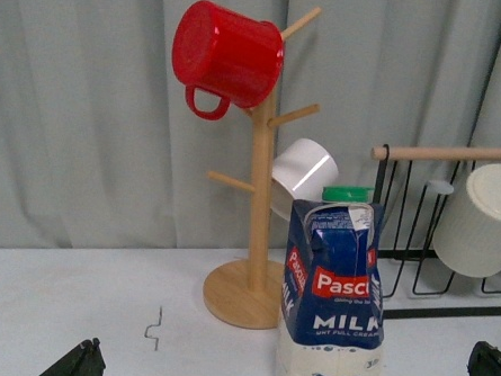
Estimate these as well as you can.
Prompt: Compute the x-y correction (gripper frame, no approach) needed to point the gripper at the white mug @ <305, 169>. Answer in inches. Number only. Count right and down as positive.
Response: 2, 4

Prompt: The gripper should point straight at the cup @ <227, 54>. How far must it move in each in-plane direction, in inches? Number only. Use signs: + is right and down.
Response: -1, -1

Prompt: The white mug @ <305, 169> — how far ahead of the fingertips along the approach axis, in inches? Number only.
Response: 14

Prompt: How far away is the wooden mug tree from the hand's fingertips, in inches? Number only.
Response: 17

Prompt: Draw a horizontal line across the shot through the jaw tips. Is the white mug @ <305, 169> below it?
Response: no

